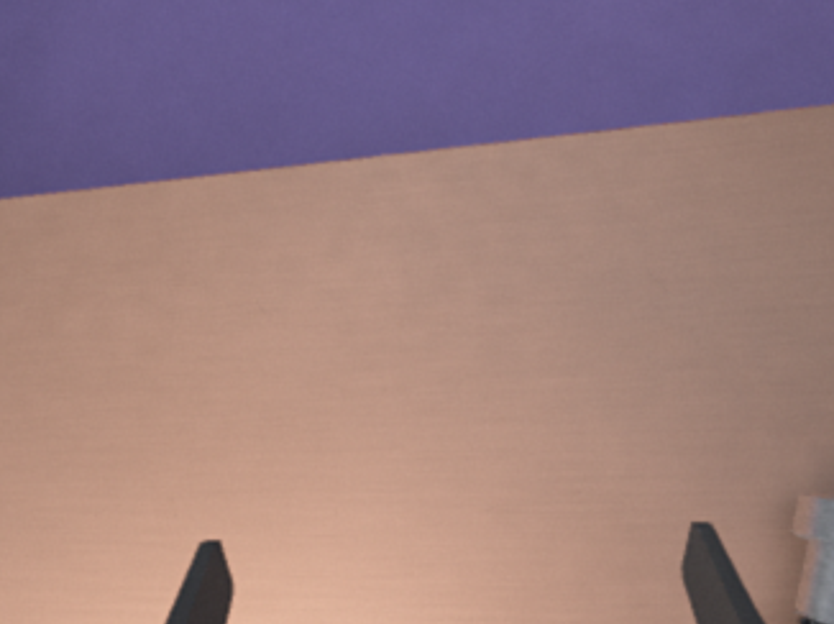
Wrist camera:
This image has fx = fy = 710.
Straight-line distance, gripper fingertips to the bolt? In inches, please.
5.2 inches
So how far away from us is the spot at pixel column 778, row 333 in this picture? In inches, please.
9.3 inches
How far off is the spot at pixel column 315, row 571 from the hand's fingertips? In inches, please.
5.6 inches
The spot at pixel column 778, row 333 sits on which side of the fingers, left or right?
Right
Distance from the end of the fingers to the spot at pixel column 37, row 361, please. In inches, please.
9.7 inches
